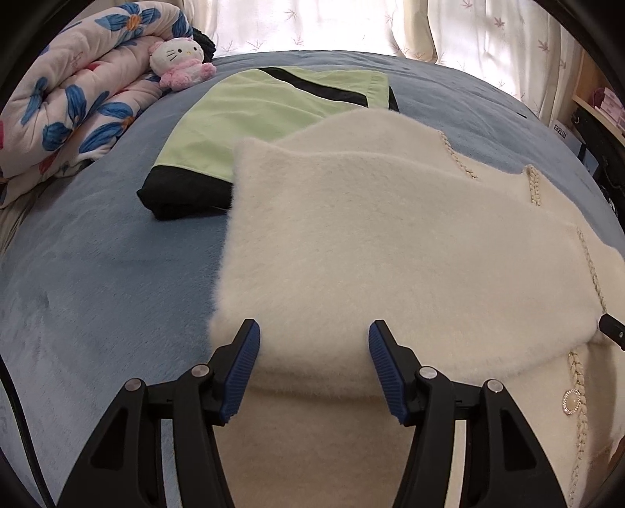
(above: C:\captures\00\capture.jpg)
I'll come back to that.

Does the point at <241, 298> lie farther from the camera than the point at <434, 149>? no
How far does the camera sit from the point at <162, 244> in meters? 0.18
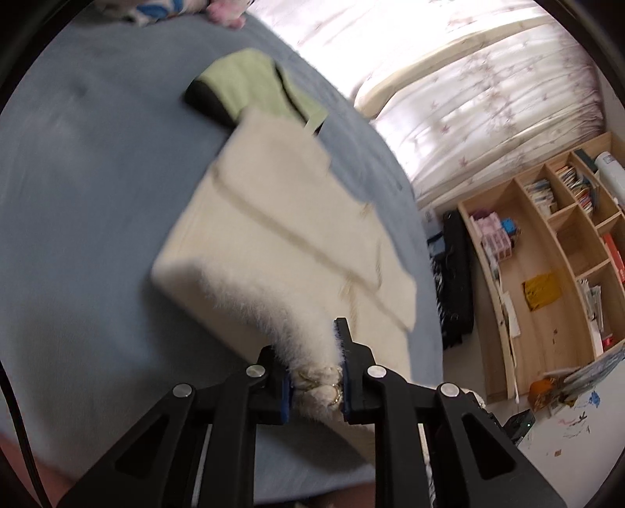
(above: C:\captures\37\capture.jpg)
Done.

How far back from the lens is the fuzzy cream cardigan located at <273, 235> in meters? 0.31
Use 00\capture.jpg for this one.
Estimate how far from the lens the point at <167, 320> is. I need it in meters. 0.14
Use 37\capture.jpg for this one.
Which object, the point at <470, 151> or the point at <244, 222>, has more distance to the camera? point at <470, 151>
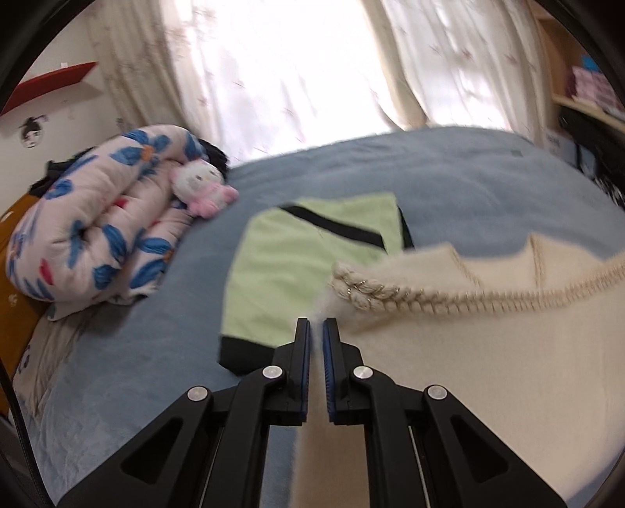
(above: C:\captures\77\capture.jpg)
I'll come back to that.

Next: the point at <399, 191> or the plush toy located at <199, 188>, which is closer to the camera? point at <399, 191>
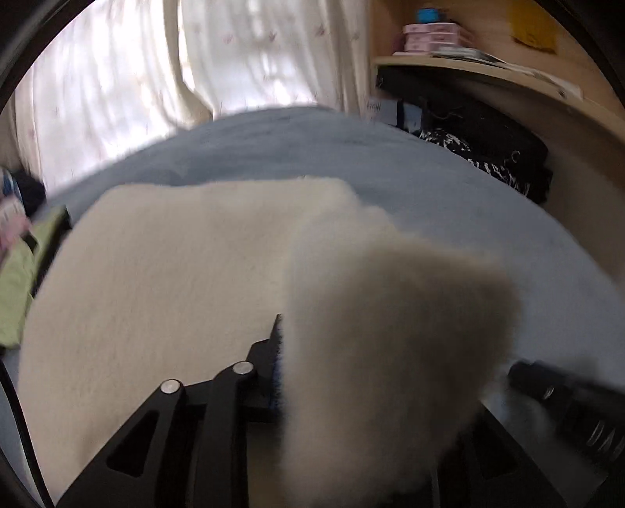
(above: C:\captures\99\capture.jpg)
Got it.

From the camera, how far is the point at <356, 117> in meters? 0.64
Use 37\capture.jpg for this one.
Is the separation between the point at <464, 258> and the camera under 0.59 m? no
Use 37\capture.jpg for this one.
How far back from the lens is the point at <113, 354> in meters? 0.13
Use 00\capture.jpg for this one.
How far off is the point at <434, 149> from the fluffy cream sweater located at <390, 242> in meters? 0.13
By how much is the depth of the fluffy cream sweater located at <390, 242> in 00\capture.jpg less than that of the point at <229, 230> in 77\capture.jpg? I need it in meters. 0.40
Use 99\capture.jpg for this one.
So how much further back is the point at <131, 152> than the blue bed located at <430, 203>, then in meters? 0.46
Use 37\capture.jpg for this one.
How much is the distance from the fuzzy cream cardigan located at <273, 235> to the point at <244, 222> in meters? 0.04
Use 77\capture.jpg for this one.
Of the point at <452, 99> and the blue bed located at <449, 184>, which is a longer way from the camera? point at <452, 99>
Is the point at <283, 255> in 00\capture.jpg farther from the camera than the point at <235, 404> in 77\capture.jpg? yes
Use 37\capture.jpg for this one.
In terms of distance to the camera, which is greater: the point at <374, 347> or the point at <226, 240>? point at <374, 347>
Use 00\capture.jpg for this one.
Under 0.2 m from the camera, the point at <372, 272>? yes
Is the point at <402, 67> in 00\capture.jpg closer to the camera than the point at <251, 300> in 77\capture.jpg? no
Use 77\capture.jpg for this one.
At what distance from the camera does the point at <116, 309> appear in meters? 0.45
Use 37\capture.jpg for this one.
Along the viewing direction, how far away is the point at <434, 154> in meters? 1.23
